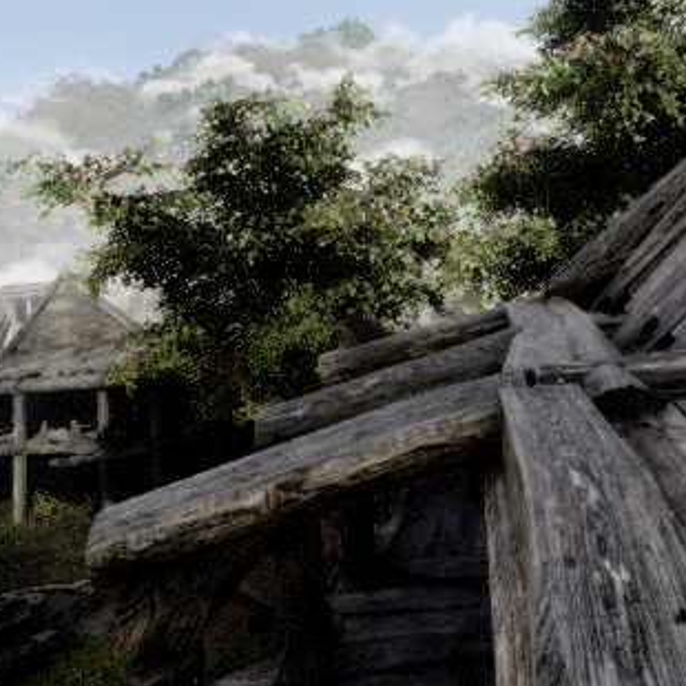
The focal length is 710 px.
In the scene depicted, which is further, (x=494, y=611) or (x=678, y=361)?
(x=678, y=361)

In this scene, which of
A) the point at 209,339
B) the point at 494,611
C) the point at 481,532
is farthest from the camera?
the point at 209,339

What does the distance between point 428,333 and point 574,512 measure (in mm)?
6172

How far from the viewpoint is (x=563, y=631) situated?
61.4 inches

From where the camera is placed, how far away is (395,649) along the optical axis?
24.0ft

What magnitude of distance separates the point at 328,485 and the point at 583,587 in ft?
7.47

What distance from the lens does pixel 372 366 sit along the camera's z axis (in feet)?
27.3

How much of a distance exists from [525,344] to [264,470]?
197cm

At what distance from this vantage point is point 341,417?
6.20m

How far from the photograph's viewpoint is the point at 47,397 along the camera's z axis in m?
31.3

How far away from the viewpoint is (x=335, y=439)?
3.94 metres

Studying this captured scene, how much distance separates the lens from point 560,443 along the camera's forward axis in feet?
8.53

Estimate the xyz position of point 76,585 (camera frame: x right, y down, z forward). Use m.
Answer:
(-6.13, 5.57, 18.94)

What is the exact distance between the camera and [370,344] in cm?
838

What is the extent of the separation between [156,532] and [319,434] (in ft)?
3.23

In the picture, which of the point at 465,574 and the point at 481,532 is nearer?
the point at 465,574

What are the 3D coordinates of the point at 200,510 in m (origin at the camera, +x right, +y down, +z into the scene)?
(-0.72, 0.85, 4.06)

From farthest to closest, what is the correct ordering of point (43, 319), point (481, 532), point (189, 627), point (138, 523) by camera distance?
point (43, 319) > point (481, 532) > point (189, 627) > point (138, 523)

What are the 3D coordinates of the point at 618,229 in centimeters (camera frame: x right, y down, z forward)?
(311, -128, 754)

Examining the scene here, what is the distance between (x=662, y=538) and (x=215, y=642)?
1454 cm

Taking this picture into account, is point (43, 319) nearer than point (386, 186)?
No

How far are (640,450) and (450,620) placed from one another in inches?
218

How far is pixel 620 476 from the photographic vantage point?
7.26 ft
